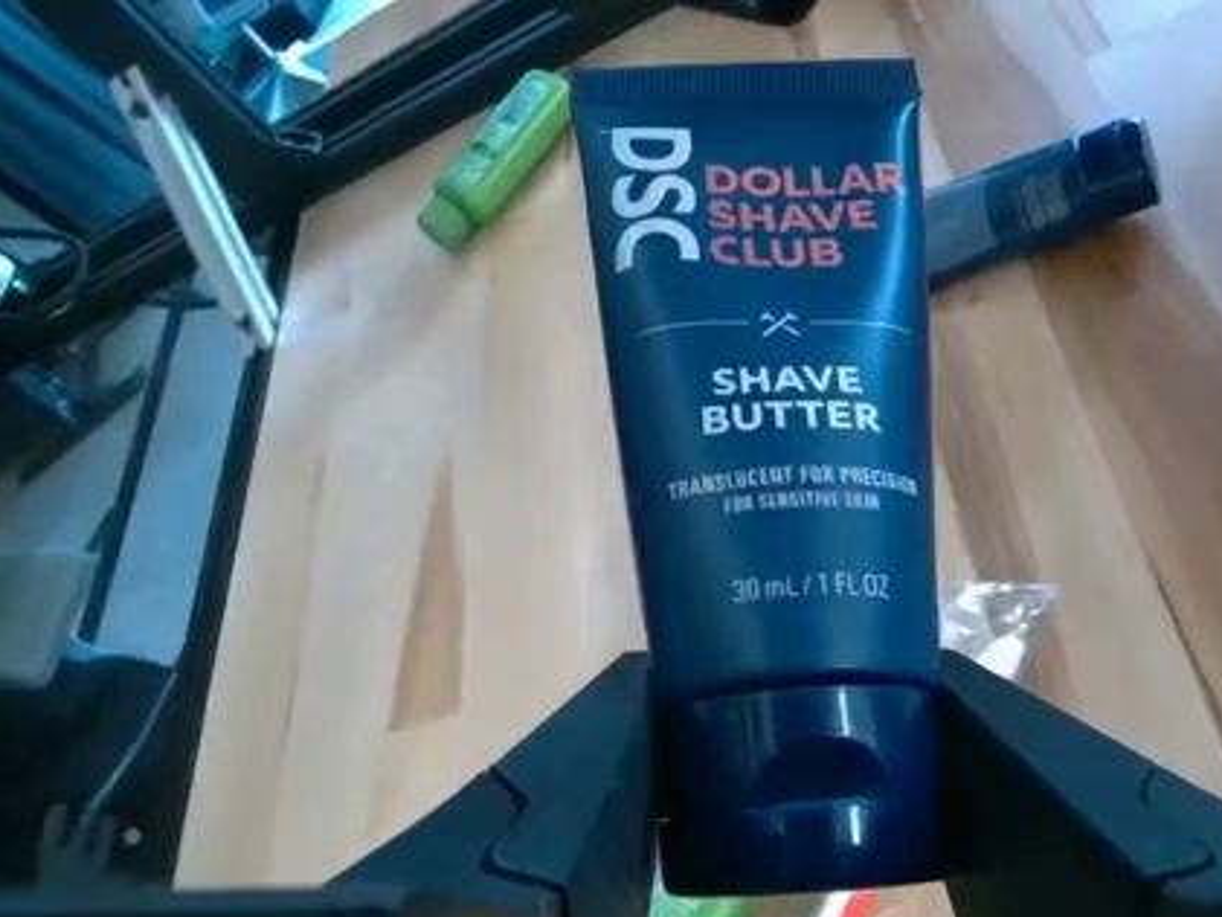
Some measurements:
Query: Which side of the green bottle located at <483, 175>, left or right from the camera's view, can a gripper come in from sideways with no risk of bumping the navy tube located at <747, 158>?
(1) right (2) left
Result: (2)
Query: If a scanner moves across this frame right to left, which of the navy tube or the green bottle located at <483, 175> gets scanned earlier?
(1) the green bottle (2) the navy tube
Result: (2)
